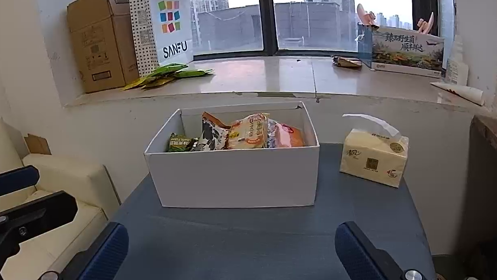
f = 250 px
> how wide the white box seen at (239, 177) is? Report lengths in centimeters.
Roughly 28.1 cm.
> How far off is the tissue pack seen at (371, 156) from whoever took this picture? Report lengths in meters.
The depth is 0.420 m.
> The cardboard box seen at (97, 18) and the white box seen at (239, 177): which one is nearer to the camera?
The white box, by the look of it.
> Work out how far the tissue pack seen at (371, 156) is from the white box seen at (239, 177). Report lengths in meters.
Close to 0.258 m.
